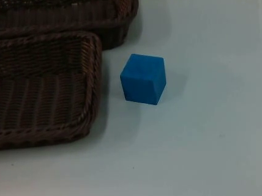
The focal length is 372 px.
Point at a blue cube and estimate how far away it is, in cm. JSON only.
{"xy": [143, 78], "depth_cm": 50.3}
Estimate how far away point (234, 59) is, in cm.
59.0
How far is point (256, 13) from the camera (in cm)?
66.5
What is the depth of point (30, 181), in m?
0.468
